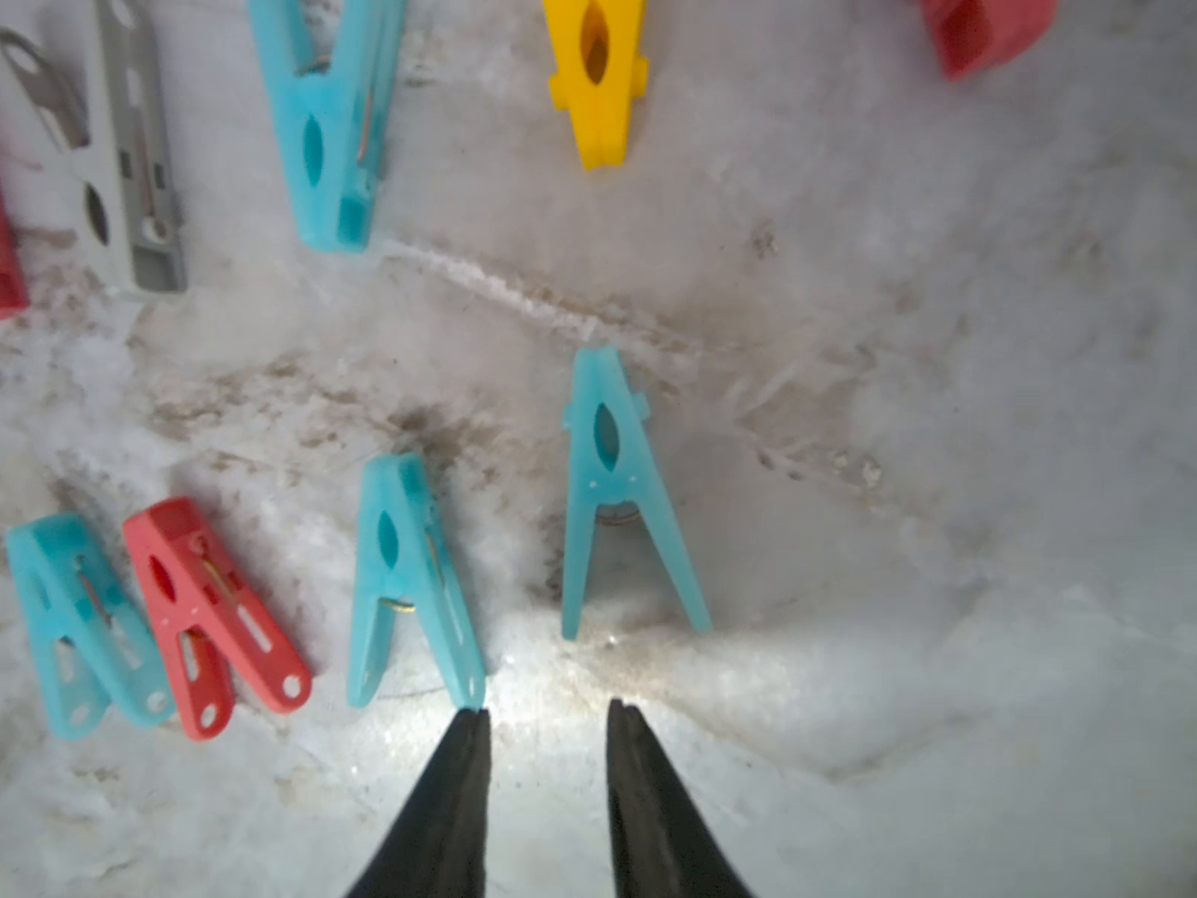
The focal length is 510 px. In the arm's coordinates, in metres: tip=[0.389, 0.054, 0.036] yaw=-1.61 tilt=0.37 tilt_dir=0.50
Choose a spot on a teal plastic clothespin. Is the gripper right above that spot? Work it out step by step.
Teal plastic clothespin: at (403, 559)
Where the gripper would land: (571, 668)
Error right in the image ~ -0.033 m
Error up in the image ~ 0.027 m
Image right, in the arm's axes = (cos(yaw), sin(yaw)) = (cos(-1.61), sin(-1.61)) = (-0.039, -0.999)
Image up, in the arm's axes = (-sin(yaw), cos(yaw)) = (0.999, -0.039)
Move = error right * image right + error up * image up = -0.033 * (-0.039, -0.999) + 0.027 * (0.999, -0.039) = (0.028, 0.032) m
New position = tip + move = (0.389, 0.054) + (0.028, 0.032) = (0.417, 0.086) m
Length of the move = sqrt(0.028**2 + 0.032**2) = 0.043 m
Lined up (within 0.02 m)? 0.043 >= 0.02, so no
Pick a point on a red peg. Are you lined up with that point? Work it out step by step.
Red peg: at (203, 606)
Where the gripper would land: (571, 668)
Error right in the image ~ -0.083 m
Error up in the image ~ 0.013 m
Image right, in the arm's axes = (cos(yaw), sin(yaw)) = (cos(-1.61), sin(-1.61)) = (-0.039, -0.999)
Image up, in the arm's axes = (-sin(yaw), cos(yaw)) = (0.999, -0.039)
Move = error right * image right + error up * image up = -0.083 * (-0.039, -0.999) + 0.013 * (0.999, -0.039) = (0.016, 0.082) m
New position = tip + move = (0.389, 0.054) + (0.016, 0.082) = (0.405, 0.136) m
Length of the move = sqrt(0.016**2 + 0.082**2) = 0.084 m
Lined up (within 0.02 m)? 0.084 >= 0.02, so no
